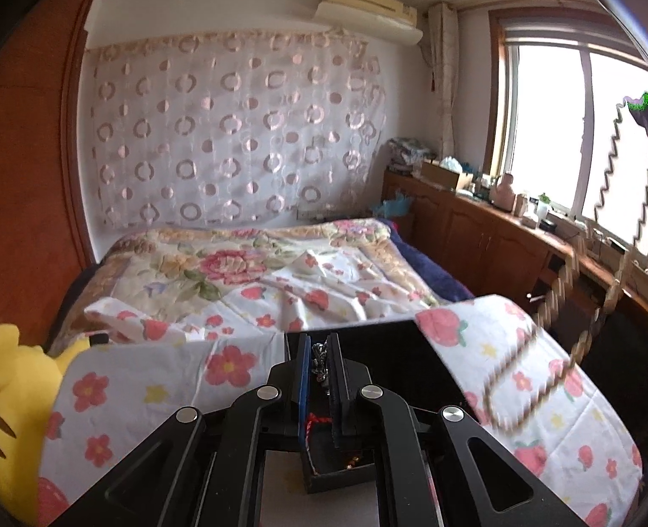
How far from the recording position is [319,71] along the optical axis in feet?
5.125

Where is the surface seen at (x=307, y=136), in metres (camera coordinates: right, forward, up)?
(-0.121, 1.792, 0.954)

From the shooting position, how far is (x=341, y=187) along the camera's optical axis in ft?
6.727

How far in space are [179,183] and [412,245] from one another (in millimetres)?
1789

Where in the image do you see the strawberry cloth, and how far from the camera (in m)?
(532, 370), 0.244 m

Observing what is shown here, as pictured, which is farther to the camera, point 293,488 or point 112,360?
point 112,360

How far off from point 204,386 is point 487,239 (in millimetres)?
1532

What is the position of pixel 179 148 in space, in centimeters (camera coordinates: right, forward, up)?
(-100.7, 150.5, 82.2)

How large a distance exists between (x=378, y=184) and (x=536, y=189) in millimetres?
1329

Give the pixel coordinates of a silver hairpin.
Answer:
(322, 365)

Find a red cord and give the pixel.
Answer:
(313,417)

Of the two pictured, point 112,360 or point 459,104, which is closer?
point 112,360

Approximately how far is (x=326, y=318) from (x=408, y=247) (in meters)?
0.666

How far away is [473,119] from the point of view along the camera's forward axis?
157.6cm

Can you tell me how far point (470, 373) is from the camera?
250 mm

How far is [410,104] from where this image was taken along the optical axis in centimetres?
190.3

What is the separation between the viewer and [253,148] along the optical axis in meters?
1.711

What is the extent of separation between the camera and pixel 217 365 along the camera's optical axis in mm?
239

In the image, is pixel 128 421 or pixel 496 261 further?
pixel 496 261

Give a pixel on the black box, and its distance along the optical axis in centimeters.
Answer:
[387, 361], 24.1 centimeters

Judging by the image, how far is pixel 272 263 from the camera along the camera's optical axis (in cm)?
99.9
